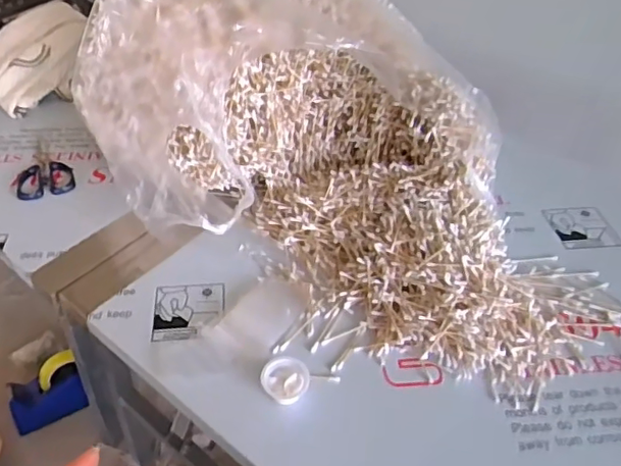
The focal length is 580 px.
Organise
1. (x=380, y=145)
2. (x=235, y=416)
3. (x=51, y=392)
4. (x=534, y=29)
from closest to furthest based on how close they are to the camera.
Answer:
1. (x=235, y=416)
2. (x=380, y=145)
3. (x=51, y=392)
4. (x=534, y=29)

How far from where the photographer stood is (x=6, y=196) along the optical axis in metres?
0.906

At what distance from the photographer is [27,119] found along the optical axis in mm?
1053

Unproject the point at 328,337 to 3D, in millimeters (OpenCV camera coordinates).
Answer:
(22, 130, 744)

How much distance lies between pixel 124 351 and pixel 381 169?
0.435 meters

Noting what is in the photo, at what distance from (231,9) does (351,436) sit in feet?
2.008

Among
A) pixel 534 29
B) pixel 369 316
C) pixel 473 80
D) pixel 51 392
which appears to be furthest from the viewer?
pixel 473 80

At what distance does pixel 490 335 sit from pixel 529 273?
160mm

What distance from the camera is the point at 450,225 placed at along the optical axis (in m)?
0.776

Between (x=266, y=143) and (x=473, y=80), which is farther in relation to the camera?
(x=473, y=80)

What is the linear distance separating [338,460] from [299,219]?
0.325 m

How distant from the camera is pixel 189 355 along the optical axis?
0.702 metres

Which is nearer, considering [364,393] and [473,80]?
[364,393]

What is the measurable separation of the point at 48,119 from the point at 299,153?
1.653 feet

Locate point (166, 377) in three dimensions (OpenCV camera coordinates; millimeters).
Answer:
(-168, 168, 680)

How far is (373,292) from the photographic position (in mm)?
758

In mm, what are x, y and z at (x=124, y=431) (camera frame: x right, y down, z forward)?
(-324, 344, 1021)

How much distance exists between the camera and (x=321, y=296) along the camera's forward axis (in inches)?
30.92

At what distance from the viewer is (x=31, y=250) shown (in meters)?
0.836

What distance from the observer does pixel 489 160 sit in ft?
2.780

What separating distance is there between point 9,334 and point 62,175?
1.510ft

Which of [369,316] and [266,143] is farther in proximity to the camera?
[266,143]

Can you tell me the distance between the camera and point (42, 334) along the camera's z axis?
1.211m
